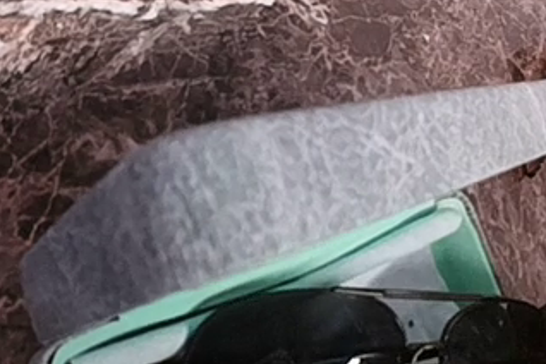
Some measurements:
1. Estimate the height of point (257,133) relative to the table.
8.6 cm
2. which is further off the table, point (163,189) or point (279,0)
point (163,189)
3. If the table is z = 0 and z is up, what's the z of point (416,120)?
8.6 cm
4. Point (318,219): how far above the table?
8.6 cm
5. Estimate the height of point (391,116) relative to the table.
8.6 cm
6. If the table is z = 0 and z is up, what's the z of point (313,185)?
8.6 cm
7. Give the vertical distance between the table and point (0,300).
0.0 cm
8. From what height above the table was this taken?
13.5 cm
